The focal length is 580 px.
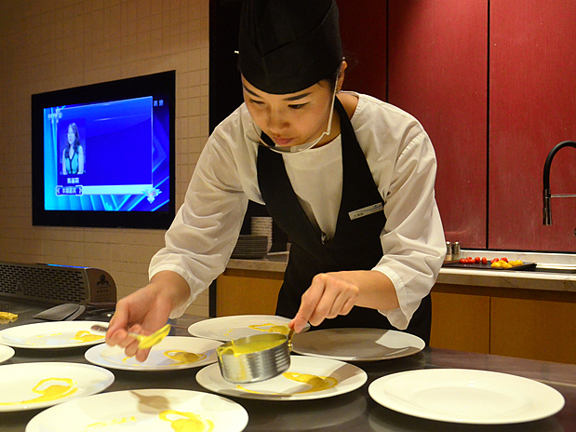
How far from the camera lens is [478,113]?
3.13 metres

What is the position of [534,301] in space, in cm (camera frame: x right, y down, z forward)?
(96, 33, 227)

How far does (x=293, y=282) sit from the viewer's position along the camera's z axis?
1.75 meters

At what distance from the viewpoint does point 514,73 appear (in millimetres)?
3022

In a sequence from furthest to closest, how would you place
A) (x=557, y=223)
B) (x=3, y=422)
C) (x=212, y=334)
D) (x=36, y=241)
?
(x=36, y=241), (x=557, y=223), (x=212, y=334), (x=3, y=422)

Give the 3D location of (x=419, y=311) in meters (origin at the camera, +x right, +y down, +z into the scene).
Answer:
(0.36, 0.26, 1.59)

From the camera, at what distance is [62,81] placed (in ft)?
14.7

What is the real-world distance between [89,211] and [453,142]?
2.65 metres

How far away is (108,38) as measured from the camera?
417cm

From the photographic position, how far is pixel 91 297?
1740mm

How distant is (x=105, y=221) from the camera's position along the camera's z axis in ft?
13.7

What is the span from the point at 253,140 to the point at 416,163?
39 cm

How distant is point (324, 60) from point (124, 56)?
128 inches

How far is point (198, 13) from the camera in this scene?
143 inches

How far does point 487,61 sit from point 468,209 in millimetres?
789

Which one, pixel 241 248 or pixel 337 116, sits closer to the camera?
pixel 337 116

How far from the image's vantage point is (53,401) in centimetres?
83

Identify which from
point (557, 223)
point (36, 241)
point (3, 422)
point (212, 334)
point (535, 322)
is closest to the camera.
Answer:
point (3, 422)

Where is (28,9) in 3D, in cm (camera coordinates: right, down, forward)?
(-215, -170, 474)

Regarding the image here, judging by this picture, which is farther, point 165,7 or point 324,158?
point 165,7

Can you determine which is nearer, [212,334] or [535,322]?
[212,334]

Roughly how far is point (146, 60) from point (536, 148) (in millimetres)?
2540

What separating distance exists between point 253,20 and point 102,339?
2.49ft
